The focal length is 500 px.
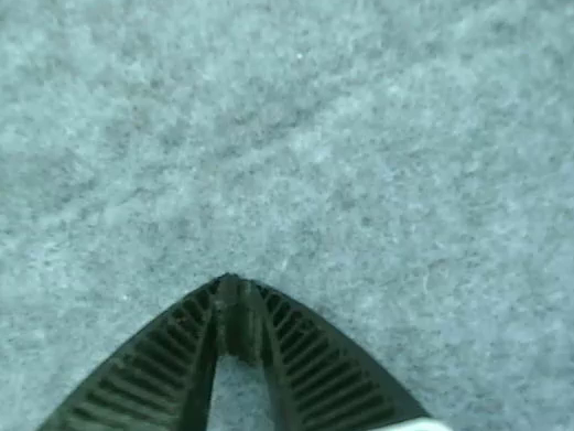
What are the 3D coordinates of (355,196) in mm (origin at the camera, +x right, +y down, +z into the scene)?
(16, -4, 113)

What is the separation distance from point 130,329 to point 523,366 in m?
0.09

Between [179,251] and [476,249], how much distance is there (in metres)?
0.07

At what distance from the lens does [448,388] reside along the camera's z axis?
4.61 inches

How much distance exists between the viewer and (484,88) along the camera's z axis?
10.7 cm

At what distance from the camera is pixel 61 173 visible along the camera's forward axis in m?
0.12

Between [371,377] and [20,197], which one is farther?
[20,197]

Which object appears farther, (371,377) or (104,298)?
(104,298)

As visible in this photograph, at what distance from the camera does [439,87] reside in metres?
0.11

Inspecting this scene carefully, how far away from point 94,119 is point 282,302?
2.38 inches

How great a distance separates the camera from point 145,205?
117mm

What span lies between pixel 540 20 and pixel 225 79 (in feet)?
0.23

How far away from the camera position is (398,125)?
0.360 ft

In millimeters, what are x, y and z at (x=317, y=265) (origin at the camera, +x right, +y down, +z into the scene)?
(7, 11, 115)

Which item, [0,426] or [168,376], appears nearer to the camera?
[168,376]

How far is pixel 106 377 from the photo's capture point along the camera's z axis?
0.09 metres

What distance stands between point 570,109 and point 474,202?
2.8 cm

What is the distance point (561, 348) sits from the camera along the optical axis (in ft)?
0.37

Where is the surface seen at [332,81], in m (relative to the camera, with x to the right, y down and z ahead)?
(0.010, -0.030, 0.110)

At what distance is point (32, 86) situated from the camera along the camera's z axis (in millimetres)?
115
